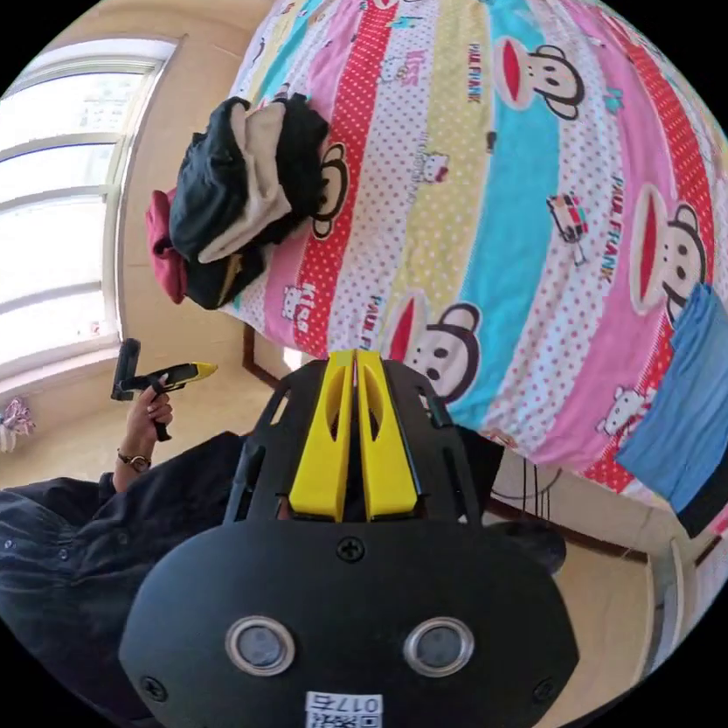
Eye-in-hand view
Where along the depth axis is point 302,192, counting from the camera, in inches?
From the viewpoint of this photo, point 302,192 is 11.6in away.
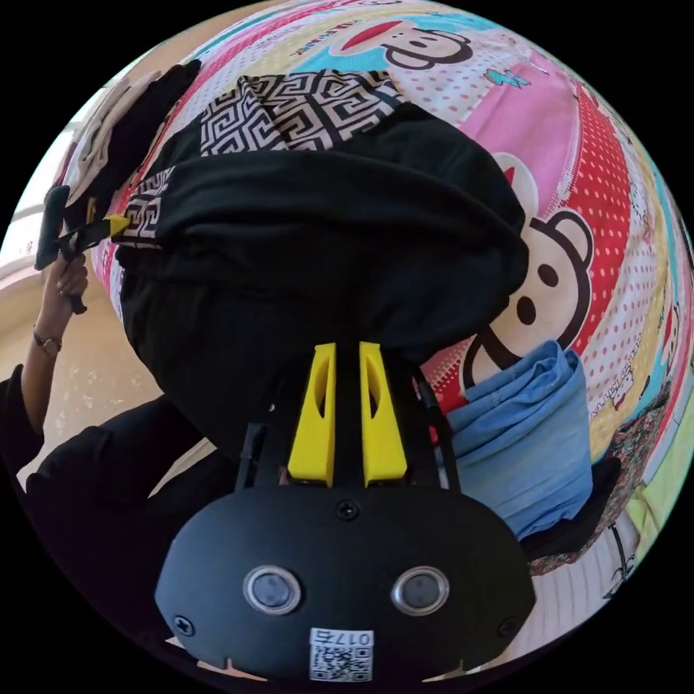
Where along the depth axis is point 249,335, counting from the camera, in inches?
From the viewpoint of this photo, point 249,335 is 6.7in away.
